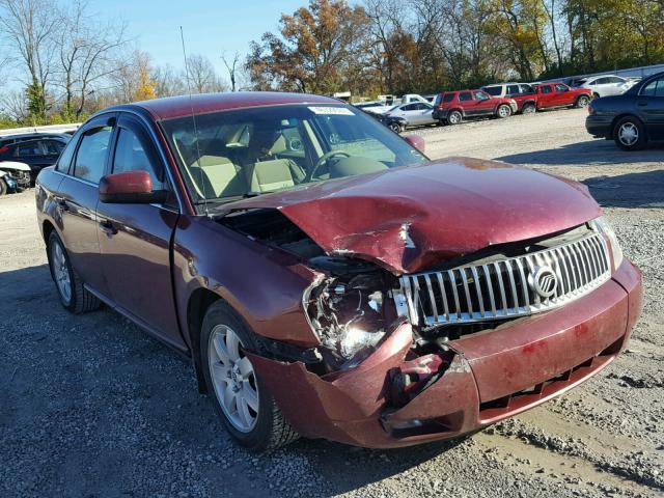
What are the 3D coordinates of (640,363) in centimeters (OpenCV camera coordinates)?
(181, 67, 380)

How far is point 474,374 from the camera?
258 cm

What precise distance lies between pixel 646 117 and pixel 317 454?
12.0m

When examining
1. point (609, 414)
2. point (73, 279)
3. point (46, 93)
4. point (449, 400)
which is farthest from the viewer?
point (46, 93)

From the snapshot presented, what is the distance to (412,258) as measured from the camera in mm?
2693

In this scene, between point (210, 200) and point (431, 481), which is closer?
point (431, 481)

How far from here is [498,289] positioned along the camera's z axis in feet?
9.00

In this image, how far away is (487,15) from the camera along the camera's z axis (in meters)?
62.2

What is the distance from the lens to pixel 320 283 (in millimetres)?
2729

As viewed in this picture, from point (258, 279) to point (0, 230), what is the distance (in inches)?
428

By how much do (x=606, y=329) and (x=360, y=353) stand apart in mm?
1216

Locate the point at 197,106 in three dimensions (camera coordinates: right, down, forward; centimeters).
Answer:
(-90, -95, 434)

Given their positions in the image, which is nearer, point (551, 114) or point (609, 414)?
point (609, 414)

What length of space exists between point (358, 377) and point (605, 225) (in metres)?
1.71

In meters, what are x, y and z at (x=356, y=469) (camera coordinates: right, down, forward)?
(0.11, 1.04, 3.06)

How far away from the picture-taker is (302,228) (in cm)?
282

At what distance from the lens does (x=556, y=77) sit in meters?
56.0

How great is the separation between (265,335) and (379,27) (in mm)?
70540

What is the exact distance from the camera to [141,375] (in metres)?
4.44

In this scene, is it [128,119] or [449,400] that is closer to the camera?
[449,400]

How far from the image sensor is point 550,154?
14.7 m

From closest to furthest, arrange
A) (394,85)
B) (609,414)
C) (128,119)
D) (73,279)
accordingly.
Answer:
1. (609,414)
2. (128,119)
3. (73,279)
4. (394,85)

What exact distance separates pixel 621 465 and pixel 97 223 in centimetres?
365
